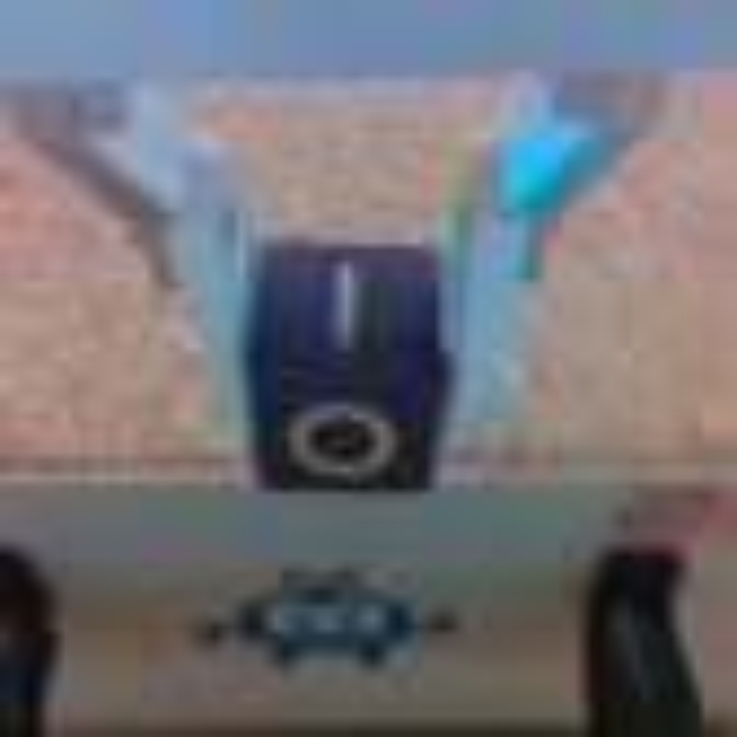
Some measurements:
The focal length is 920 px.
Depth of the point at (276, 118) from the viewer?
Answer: 12.7 inches
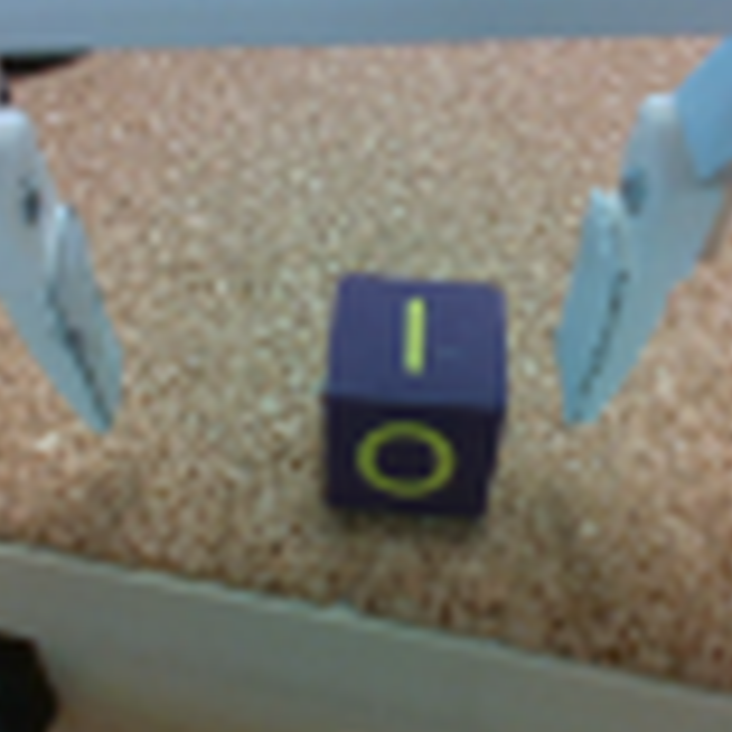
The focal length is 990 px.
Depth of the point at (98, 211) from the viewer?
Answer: 11.0 inches
